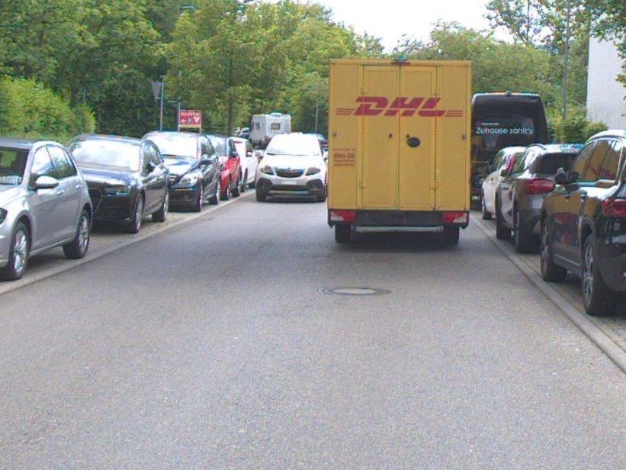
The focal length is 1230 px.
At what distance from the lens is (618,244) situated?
1060 centimetres

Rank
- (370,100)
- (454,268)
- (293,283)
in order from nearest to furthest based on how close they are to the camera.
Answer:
(293,283) → (454,268) → (370,100)

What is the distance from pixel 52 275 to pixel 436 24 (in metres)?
40.7

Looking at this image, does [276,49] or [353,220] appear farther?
[276,49]

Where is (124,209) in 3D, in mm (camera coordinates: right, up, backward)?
(-2979, 398, -19839)

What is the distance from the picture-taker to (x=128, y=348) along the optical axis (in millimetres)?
9401

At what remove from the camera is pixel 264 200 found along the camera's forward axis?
31937 millimetres

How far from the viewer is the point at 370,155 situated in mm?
17545

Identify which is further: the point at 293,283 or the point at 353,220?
the point at 353,220

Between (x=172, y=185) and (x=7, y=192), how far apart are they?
9925mm

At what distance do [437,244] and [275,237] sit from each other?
275 centimetres

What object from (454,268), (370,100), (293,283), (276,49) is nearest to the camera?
(293,283)

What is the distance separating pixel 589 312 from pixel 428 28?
43.0m

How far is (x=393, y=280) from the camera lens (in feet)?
46.6

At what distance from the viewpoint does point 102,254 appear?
16.8 metres

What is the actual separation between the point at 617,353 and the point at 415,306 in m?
3.06

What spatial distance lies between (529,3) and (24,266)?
2672 inches

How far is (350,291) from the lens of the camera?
13.0m

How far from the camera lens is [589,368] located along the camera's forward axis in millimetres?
8527

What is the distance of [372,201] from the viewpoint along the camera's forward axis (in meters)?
17.6

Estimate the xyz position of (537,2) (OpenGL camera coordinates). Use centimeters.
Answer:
(1397, 1376, -7542)

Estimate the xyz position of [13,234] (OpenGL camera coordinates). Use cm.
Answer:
(-317, 1, -1334)
